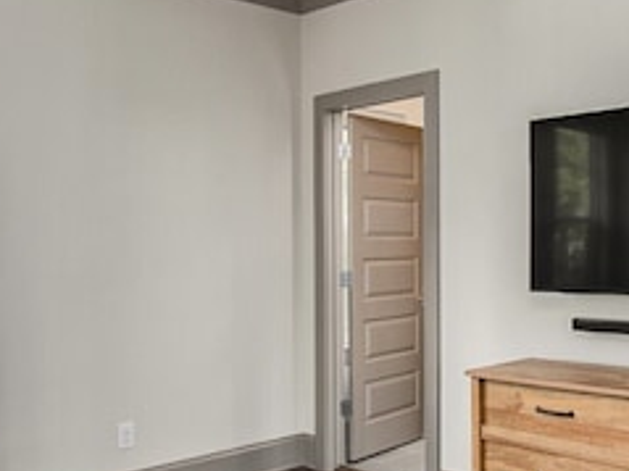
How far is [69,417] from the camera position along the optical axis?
3969 mm

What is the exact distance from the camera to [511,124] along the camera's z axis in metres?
3.64

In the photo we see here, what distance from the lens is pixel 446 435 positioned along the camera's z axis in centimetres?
392

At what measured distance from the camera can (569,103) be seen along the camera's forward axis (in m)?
3.40

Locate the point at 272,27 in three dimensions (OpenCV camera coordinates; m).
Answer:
(-0.21, -1.17, 4.71)

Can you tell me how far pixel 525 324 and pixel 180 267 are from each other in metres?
1.79

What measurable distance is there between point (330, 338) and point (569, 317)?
160cm

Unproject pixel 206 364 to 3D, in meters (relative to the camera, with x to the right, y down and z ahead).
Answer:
(-0.54, 0.67, 4.43)

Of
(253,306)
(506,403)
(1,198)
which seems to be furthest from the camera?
(253,306)

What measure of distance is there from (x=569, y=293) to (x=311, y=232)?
1797 mm

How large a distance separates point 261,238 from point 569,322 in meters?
1.89

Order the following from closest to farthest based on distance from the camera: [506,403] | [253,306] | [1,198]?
[506,403], [1,198], [253,306]

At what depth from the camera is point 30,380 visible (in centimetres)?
386

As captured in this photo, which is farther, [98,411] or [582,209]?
[98,411]

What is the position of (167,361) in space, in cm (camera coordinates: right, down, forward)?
(-71, 63, 429)

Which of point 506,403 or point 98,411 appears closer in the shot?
point 506,403

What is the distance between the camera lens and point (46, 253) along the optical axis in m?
3.91

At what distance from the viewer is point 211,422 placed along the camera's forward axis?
4442 mm

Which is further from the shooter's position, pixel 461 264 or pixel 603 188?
pixel 461 264

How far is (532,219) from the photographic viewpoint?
3393mm

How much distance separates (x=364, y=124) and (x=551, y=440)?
2428 millimetres

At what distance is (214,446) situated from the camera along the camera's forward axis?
175 inches

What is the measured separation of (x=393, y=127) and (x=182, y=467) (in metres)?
2.26
